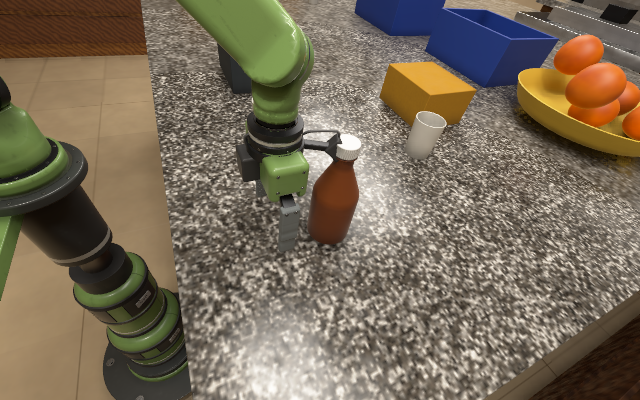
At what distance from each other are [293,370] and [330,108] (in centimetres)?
62.8

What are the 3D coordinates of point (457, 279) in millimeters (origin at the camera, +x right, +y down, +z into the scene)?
(218, 126, 447)

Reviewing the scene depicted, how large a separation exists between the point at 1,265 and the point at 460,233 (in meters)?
0.70

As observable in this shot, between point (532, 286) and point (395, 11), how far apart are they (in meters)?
1.23

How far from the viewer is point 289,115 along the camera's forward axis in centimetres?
29.3

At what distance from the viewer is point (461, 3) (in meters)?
2.08

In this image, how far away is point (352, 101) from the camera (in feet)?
2.66

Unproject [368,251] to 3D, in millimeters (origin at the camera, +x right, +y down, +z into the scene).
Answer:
(79, 84, 461)

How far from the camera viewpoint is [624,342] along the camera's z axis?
3.563ft

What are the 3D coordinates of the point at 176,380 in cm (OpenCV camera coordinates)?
(-52.2, 65.7, 102.5)

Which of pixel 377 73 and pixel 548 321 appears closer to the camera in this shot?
pixel 548 321

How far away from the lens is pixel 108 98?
2.26 m

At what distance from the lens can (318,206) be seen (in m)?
0.40

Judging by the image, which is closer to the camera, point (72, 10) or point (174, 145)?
point (174, 145)

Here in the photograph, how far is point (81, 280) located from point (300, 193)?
0.61m

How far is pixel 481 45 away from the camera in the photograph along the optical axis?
3.226 feet

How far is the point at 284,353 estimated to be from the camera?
0.34m

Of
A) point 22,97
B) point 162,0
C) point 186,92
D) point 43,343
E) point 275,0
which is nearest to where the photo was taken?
point 275,0

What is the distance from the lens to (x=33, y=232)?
48.6cm

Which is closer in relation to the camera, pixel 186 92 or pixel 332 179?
pixel 332 179

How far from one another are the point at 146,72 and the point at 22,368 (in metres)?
2.47

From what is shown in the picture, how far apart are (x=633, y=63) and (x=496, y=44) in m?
1.11

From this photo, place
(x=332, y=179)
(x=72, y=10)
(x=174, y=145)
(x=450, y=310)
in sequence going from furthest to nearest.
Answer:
1. (x=72, y=10)
2. (x=174, y=145)
3. (x=450, y=310)
4. (x=332, y=179)
